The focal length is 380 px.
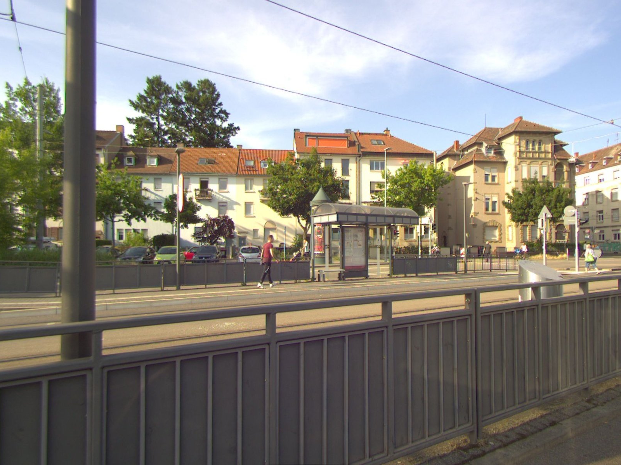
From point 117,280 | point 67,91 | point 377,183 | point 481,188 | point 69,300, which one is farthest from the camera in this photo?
point 481,188

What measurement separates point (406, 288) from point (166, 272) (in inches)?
318

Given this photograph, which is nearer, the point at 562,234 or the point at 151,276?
the point at 151,276

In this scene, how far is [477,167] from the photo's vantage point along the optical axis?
5152 centimetres

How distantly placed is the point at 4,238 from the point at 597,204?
268 ft

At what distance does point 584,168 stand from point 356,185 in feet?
164

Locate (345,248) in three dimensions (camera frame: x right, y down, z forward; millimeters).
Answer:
(1509, 684, 16361)

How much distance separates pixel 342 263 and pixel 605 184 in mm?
70276

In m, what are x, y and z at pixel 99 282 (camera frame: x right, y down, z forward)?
(-6.46, 1.48, 11.70)

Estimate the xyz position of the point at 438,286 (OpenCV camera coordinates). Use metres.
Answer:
(4.63, 1.86, 13.77)

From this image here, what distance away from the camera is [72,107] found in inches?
57.4

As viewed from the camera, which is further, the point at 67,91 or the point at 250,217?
the point at 250,217

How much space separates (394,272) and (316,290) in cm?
663

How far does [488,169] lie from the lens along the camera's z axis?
51.7 m

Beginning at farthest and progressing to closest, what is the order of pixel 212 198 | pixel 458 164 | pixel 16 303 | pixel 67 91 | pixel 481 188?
pixel 458 164 > pixel 481 188 > pixel 212 198 > pixel 16 303 > pixel 67 91

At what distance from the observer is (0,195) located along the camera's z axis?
838 inches

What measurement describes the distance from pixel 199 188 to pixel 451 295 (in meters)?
45.7

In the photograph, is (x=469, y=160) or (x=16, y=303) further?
(x=469, y=160)

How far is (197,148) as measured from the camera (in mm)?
51293

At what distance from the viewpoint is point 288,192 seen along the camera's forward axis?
41234mm

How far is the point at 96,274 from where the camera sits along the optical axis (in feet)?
38.2

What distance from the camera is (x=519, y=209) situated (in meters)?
42.4

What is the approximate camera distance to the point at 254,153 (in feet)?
169
